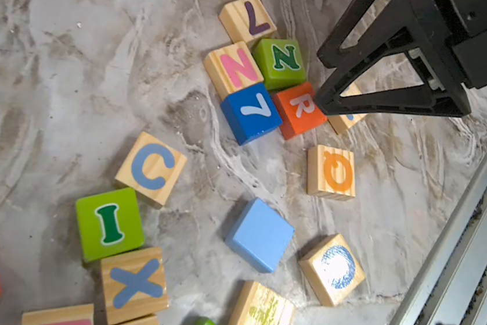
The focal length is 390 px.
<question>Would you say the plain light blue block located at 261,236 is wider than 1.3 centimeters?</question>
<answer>yes</answer>
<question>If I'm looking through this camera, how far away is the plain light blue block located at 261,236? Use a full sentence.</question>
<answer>The range from the camera to the plain light blue block located at 261,236 is 22.7 centimeters.</answer>
